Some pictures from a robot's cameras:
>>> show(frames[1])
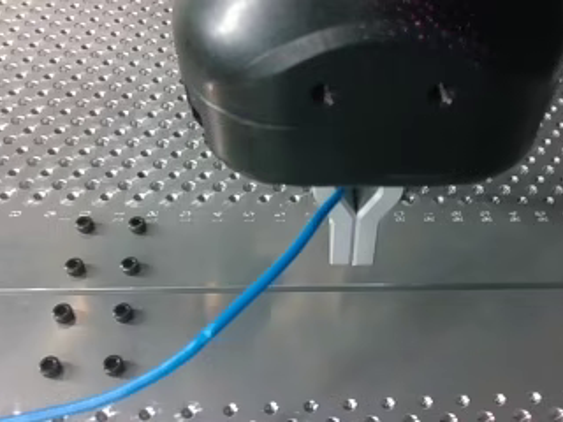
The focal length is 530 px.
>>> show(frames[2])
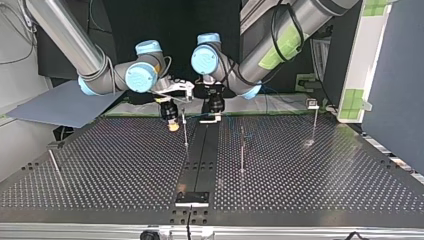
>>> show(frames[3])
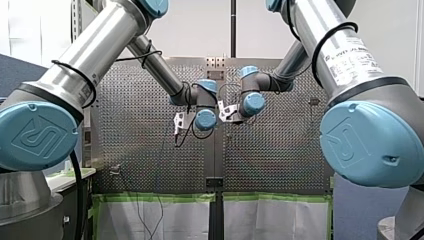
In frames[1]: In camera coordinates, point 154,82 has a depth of 43 centimetres.
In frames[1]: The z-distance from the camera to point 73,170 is 36 centimetres.
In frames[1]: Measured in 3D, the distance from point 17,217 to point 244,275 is 14 centimetres.
